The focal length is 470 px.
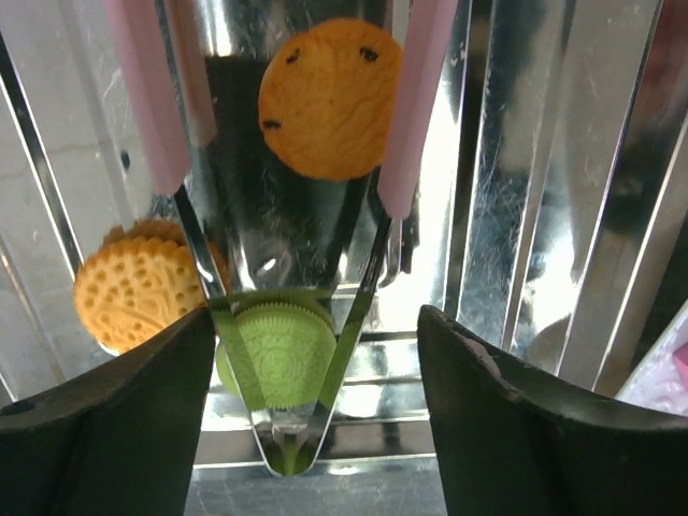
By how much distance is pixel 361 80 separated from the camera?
4.77 inches

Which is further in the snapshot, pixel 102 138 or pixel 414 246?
pixel 414 246

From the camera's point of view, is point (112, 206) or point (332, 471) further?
point (332, 471)

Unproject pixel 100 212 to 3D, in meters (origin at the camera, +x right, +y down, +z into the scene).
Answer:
(-0.077, -0.014, 0.143)

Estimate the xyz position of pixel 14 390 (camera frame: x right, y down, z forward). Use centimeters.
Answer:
(-13.2, 5.3, 17.8)

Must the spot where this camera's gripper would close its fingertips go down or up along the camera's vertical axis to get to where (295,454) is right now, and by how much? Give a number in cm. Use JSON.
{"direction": "down", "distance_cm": 5.7}

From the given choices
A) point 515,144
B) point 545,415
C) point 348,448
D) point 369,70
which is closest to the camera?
point 545,415

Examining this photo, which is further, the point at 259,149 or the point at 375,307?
the point at 375,307

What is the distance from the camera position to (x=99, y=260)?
139 millimetres

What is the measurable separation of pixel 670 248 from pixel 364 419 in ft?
0.415

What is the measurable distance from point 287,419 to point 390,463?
0.206 feet

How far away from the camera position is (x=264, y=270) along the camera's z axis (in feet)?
0.515

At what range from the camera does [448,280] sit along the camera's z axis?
6.45 inches

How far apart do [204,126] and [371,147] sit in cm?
4.8

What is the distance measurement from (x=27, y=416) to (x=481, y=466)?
8.1cm

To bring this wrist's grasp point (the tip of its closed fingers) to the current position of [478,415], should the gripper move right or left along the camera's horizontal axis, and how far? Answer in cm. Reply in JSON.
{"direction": "right", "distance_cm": 3.6}

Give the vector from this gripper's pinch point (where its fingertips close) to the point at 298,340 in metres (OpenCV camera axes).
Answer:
(-0.006, 0.010, 0.014)

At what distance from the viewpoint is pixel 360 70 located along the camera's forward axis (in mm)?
120

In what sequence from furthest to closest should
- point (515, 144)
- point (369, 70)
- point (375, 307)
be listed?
1. point (375, 307)
2. point (515, 144)
3. point (369, 70)

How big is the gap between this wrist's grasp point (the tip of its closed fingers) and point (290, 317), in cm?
1.4

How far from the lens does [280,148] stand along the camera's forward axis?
5.14 inches

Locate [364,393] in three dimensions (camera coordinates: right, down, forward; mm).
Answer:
(8, 55, 189)

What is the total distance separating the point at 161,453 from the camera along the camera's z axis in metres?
0.096

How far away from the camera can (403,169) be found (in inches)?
4.96

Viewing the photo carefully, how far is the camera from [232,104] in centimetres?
13.0
